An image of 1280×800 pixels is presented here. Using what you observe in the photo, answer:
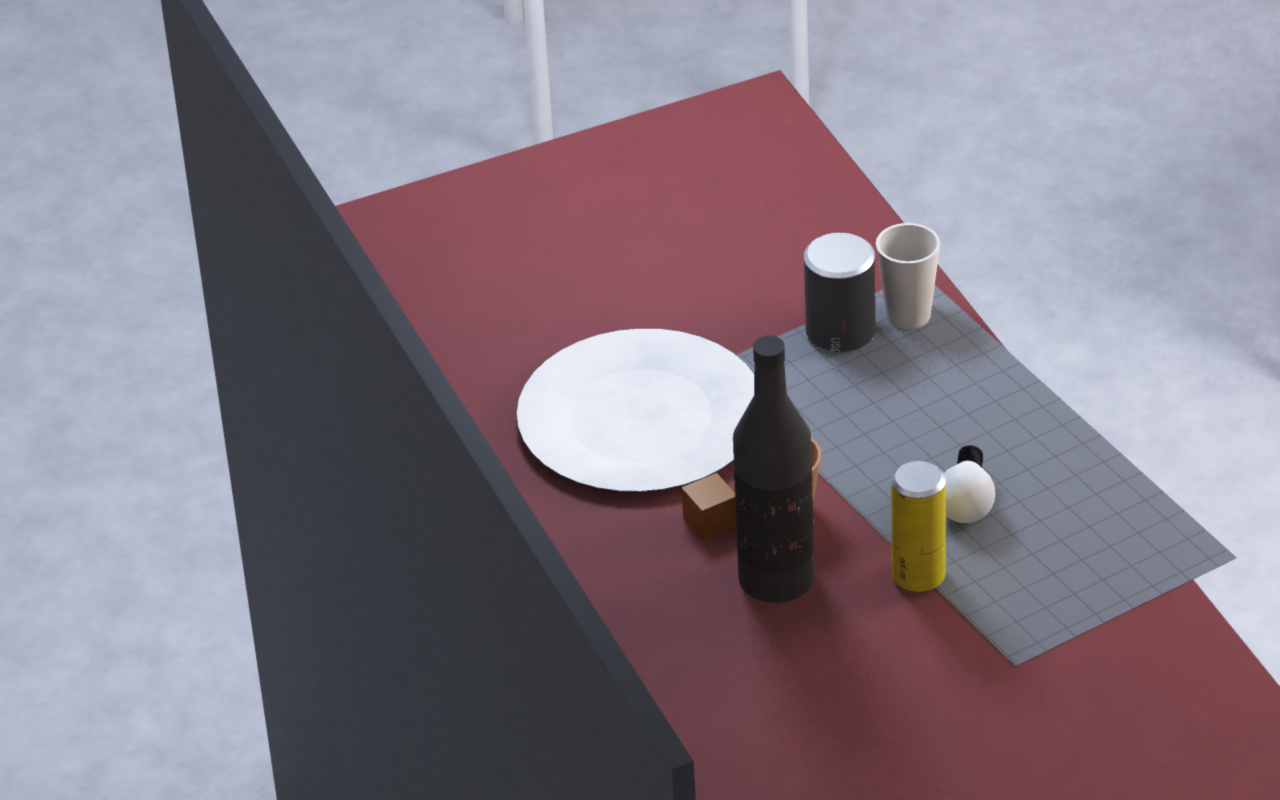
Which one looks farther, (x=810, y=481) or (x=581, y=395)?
(x=581, y=395)

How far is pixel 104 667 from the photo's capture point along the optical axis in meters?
5.525

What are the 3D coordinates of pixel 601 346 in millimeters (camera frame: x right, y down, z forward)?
(-41, -57, 4517)

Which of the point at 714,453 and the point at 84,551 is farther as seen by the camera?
the point at 84,551

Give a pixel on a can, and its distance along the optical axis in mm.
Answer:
[918,526], 4166 mm

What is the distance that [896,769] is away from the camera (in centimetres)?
404.8

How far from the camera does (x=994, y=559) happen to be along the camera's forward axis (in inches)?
167.71

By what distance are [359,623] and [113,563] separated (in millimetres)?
1229

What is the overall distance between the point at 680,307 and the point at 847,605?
49.7cm

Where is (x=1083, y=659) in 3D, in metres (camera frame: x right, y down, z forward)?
(0.431, 0.252, 4.149)

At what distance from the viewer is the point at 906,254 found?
4.532m

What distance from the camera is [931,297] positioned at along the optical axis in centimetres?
452.1

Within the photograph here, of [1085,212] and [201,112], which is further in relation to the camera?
[1085,212]

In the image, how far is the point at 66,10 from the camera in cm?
663.7

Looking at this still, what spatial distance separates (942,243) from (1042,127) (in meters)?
0.309

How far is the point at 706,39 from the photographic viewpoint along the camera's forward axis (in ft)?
21.337

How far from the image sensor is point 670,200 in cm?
472.2

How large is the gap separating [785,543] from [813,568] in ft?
0.238

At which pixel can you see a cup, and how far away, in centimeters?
(908, 273), 447.4 centimeters
